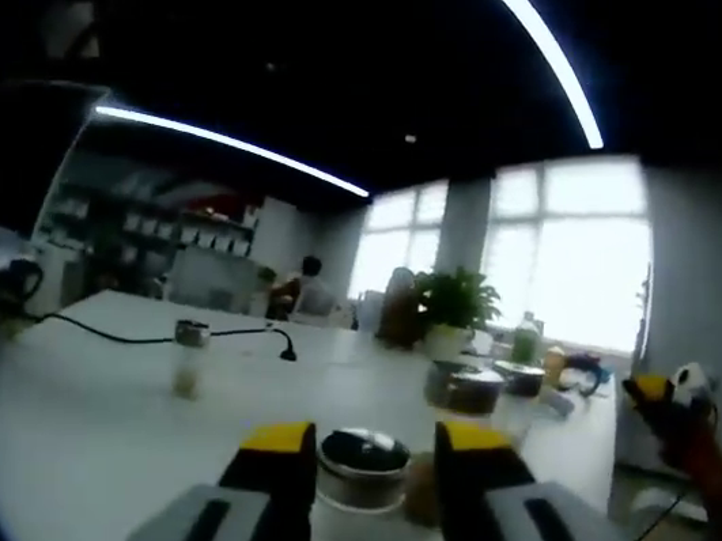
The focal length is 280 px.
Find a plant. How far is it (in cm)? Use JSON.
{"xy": [458, 301], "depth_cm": 103.6}
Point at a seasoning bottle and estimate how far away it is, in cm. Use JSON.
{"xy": [189, 335], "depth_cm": 25.8}
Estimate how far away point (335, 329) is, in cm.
131.7
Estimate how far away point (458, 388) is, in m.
0.165
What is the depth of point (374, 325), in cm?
134.4
